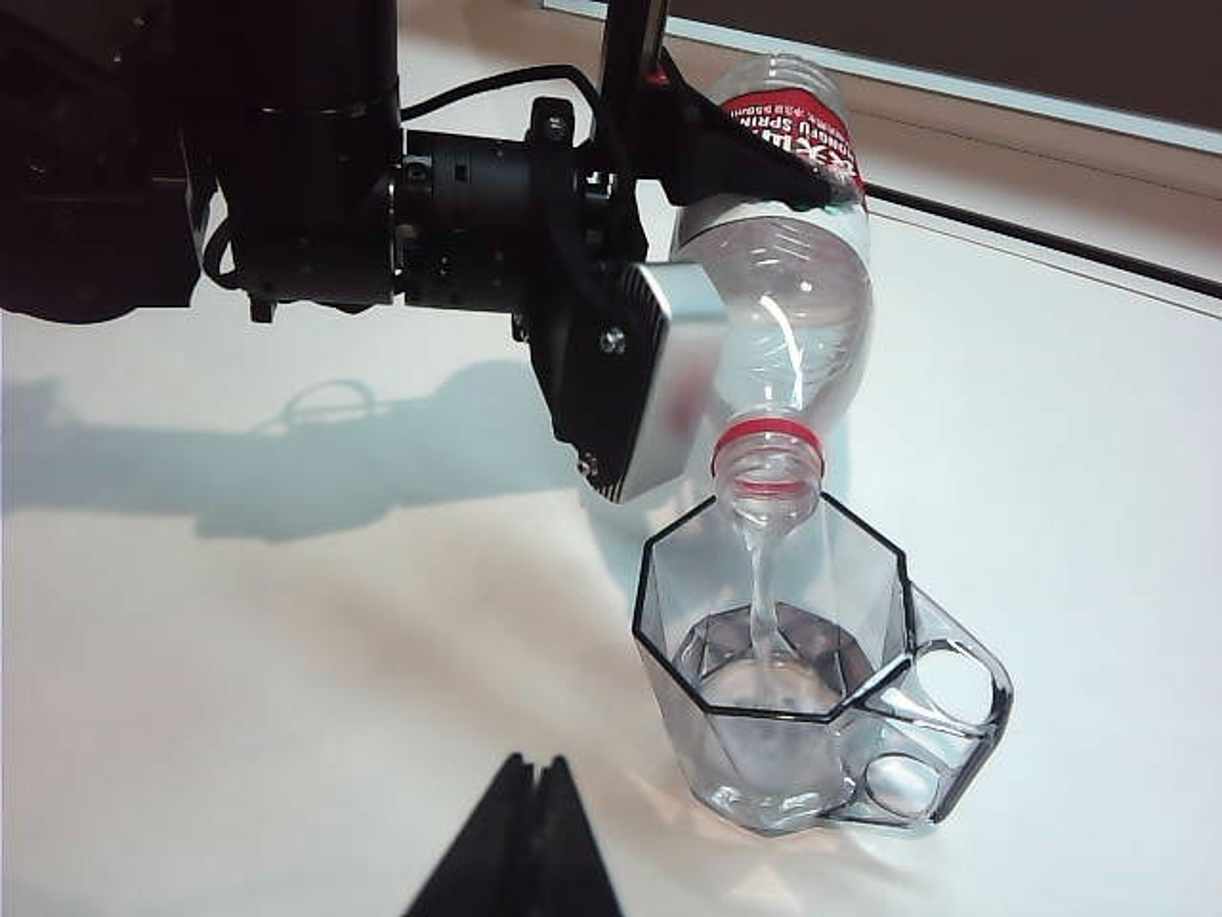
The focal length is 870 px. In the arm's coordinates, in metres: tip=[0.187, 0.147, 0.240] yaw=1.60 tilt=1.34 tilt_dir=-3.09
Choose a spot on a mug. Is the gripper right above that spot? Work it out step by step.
Mug: at (781, 669)
Spot straight below the gripper: below the picture
Error right in the picture: about 0.051 m
Error up in the picture: about 0.141 m
Picture right, in the arm's axes = (cos(yaw), sin(yaw)) = (cos(1.60), sin(1.60)) = (-0.029, 1.000)
Picture up, in the arm's axes = (-sin(yaw), cos(yaw)) = (-1.000, -0.029)
Move = error right * picture right + error up * picture up = 0.051 * (-0.029, 1.000) + 0.141 * (-1.000, -0.029) = (-0.142, 0.047) m
Goal = tip + move = (0.187, 0.147) + (-0.142, 0.047) = (0.045, 0.194) m
Length of the move = sqrt((-0.142)^2 + 0.047^2) = 0.150 m
Lined up (within 0.02 m)? 0.150 >= 0.02, so no
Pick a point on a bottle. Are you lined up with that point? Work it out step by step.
Bottle: at (781, 285)
Spot straight below the gripper: below the picture
Error right in the picture: about 0.050 m
Error up in the picture: about 0.193 m
Picture right, in the arm's axes = (cos(yaw), sin(yaw)) = (cos(1.60), sin(1.60)) = (-0.029, 1.000)
Picture up, in the arm's axes = (-sin(yaw), cos(yaw)) = (-1.000, -0.029)
Move = error right * picture right + error up * picture up = 0.050 * (-0.029, 1.000) + 0.193 * (-1.000, -0.029) = (-0.194, 0.044) m
Goal = tip + move = (0.187, 0.147) + (-0.194, 0.044) = (-0.007, 0.191) m
Length of the move = sqrt((-0.194)^2 + 0.044^2) = 0.199 m
Lined up (within 0.02 m)? 0.199 >= 0.02, so no
